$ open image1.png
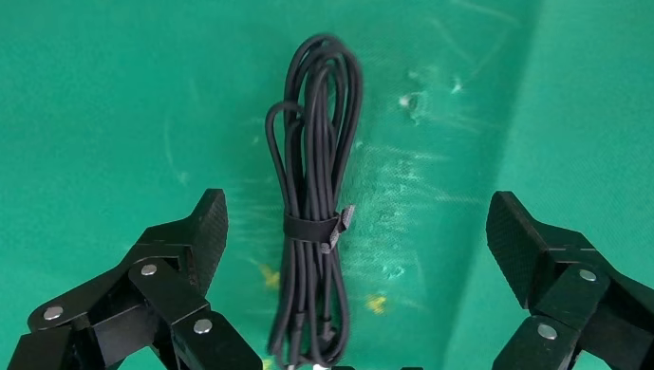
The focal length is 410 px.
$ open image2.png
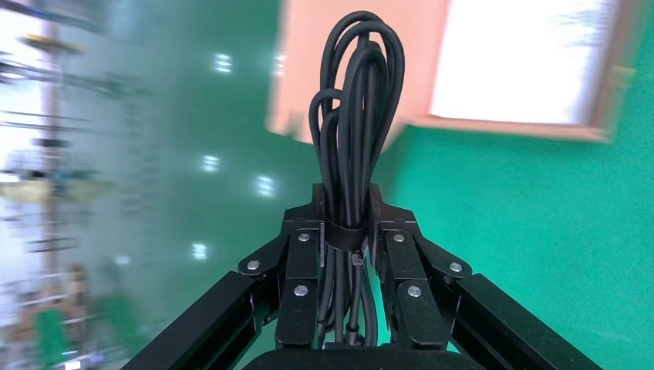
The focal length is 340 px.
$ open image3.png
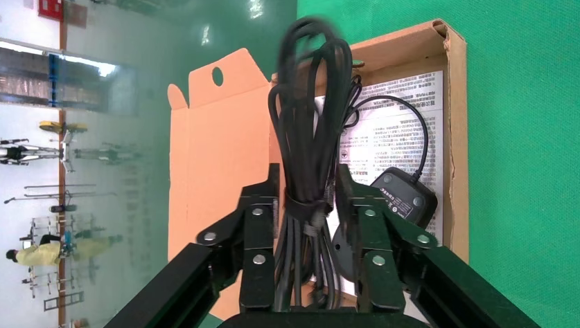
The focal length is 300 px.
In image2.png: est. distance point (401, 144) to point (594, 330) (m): 0.268
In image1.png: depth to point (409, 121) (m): 0.214
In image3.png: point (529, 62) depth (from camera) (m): 0.188
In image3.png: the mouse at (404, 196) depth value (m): 0.231
